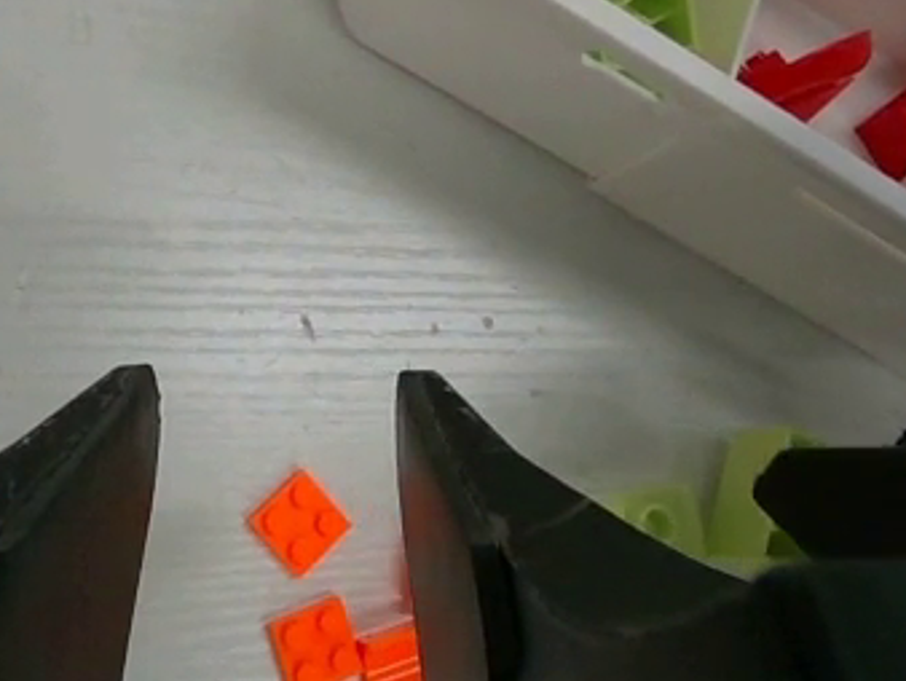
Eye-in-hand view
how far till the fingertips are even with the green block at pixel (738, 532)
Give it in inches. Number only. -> 0.8
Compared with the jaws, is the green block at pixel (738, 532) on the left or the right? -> right
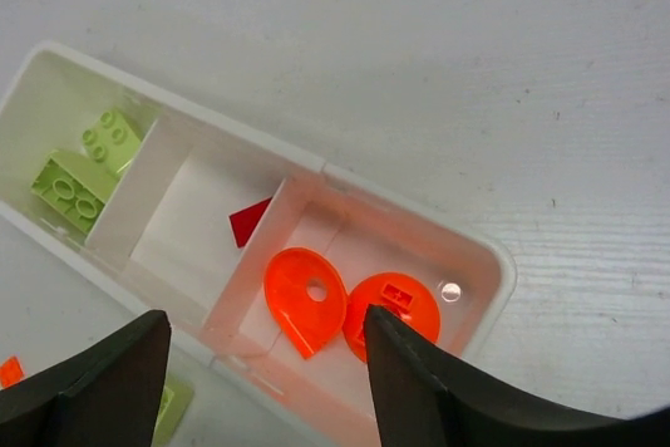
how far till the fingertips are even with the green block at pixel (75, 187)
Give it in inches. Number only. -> 5.0
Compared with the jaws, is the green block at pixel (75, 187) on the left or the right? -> left
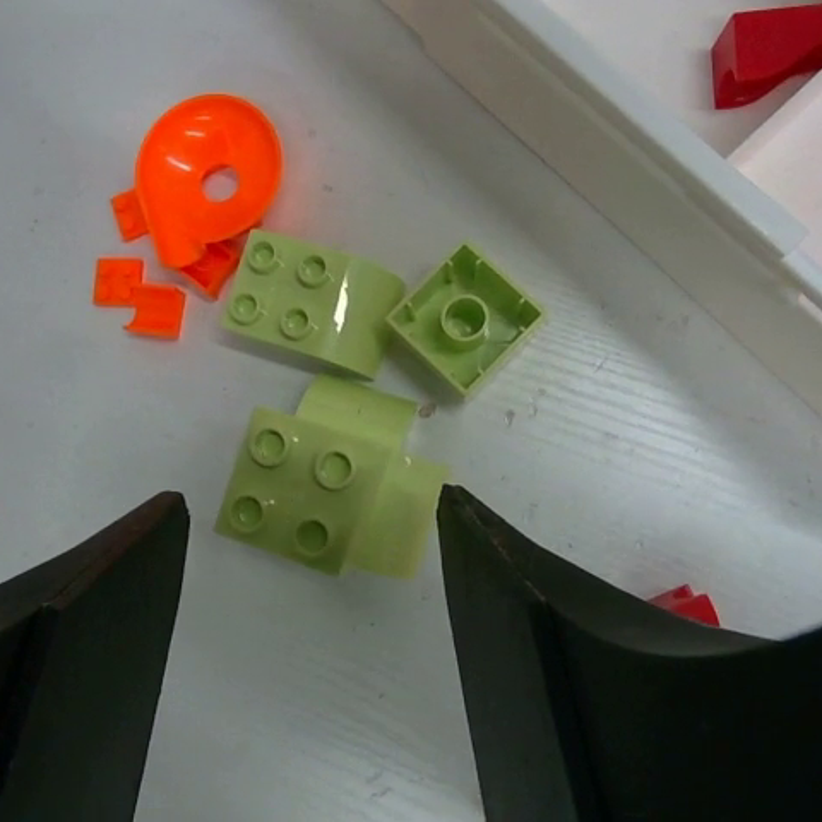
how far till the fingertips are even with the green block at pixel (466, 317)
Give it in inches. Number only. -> 2.4
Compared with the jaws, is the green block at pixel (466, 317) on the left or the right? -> right
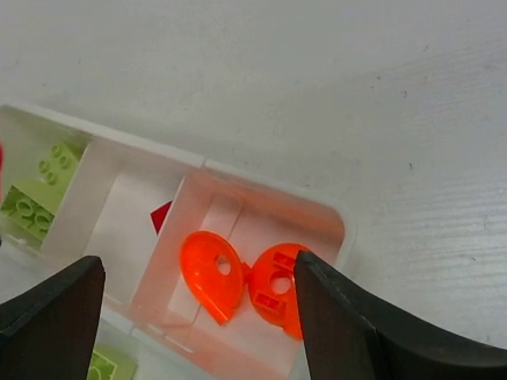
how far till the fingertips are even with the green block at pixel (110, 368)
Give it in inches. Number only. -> 1.0
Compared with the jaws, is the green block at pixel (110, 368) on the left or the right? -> left
